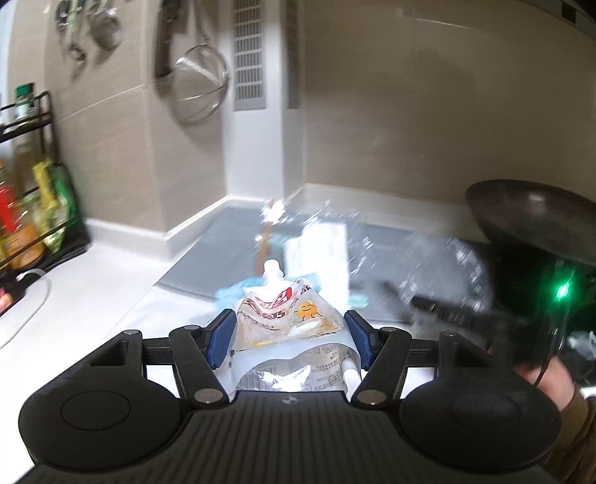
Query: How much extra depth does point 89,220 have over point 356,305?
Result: by 0.17 metres
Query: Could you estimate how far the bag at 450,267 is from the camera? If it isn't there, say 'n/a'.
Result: Around 0.42 metres.
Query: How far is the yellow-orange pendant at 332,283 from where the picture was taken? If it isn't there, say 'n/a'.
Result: n/a
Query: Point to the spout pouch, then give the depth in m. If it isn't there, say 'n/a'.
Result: 283,317, 0.15 metres
